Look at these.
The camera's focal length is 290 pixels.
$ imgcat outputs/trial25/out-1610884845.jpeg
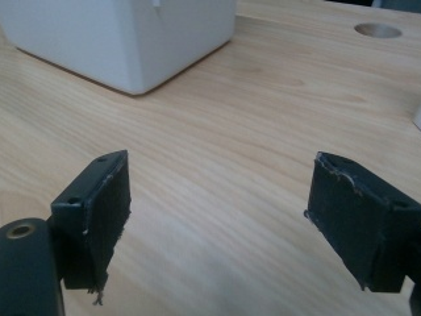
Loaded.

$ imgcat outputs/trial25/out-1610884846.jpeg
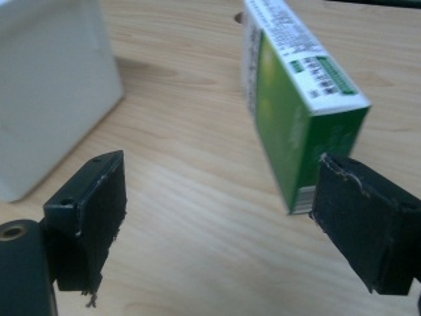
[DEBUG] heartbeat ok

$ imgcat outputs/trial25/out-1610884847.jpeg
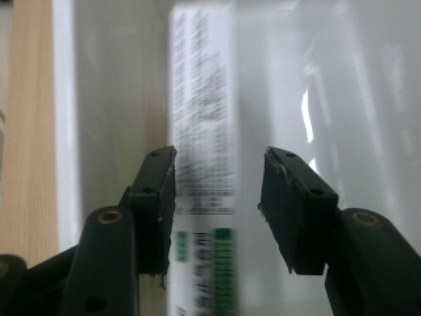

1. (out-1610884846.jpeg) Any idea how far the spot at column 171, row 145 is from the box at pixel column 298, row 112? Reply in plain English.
It comes to 12.9 centimeters.
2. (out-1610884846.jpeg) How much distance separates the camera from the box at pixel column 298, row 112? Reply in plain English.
Maybe 15.2 centimeters.
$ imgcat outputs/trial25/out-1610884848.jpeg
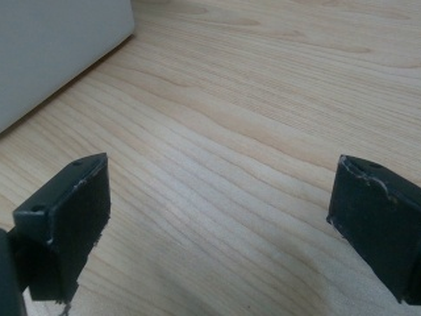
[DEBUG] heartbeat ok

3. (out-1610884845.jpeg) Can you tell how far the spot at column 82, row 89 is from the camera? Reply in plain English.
Around 25.0 centimeters.
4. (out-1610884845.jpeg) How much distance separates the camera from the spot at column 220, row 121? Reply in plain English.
That's 21.5 centimeters.
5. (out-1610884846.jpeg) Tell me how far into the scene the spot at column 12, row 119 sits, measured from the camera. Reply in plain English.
The depth is 18.6 centimeters.
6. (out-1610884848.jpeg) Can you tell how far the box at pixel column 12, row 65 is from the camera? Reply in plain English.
Estimated at 14.8 centimeters.
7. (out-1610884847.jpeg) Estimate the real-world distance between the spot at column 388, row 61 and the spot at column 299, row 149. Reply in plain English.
Looks like 9.7 centimeters.
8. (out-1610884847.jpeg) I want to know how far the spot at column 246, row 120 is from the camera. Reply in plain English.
The depth is 21.8 centimeters.
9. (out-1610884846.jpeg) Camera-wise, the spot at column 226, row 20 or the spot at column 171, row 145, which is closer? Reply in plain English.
The spot at column 171, row 145, I think.
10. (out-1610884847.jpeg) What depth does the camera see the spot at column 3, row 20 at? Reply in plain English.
I'd estimate 29.2 centimeters.
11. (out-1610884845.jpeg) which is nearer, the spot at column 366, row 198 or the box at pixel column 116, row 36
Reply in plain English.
The spot at column 366, row 198 is the nearer one.
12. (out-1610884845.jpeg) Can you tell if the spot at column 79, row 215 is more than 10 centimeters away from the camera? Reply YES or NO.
NO.
